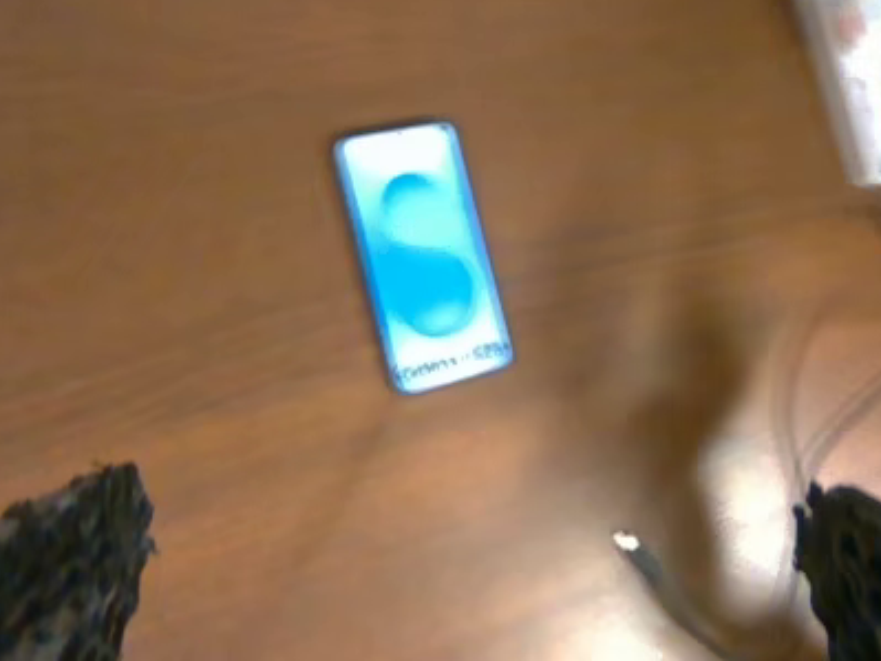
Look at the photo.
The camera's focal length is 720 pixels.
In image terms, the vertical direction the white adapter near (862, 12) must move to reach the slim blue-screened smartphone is down.
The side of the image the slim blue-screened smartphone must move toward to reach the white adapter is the right.
